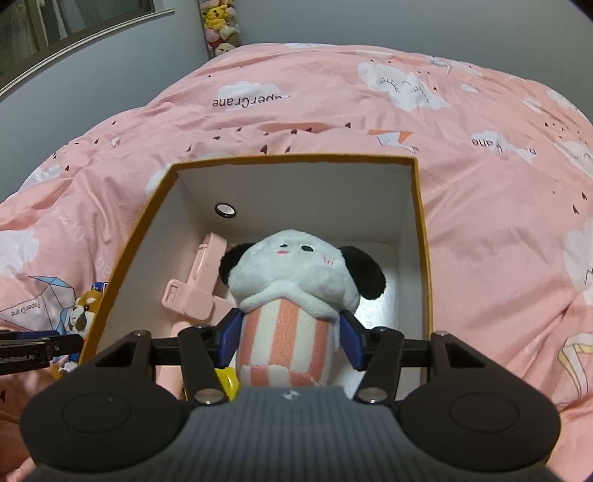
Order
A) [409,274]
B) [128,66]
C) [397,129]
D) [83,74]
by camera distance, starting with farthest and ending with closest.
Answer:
[128,66], [83,74], [397,129], [409,274]

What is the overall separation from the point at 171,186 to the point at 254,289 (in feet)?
0.539

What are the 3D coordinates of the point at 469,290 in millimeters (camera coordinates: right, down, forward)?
(164, 37, 217)

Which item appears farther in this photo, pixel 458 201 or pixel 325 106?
pixel 325 106

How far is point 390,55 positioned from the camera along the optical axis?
719 millimetres

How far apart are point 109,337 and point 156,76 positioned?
189.4 centimetres

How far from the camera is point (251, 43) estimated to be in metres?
1.715

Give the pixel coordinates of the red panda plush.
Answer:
[86, 307]

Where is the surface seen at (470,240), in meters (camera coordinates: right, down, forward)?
(0.182, -0.009, 0.243)

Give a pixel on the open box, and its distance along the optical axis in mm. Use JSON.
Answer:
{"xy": [296, 161], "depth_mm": 217}

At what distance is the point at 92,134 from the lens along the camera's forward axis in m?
0.516

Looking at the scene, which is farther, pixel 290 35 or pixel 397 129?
pixel 290 35

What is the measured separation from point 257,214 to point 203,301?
4.10 inches

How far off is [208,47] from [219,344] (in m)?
2.377

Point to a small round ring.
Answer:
(225, 210)

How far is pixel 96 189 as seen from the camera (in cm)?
33.5

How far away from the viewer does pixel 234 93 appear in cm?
55.7

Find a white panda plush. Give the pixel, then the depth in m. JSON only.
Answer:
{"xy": [296, 274], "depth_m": 0.133}

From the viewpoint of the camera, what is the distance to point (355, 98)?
0.498m

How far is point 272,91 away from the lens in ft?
1.801

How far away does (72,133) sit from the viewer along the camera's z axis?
3.371ft
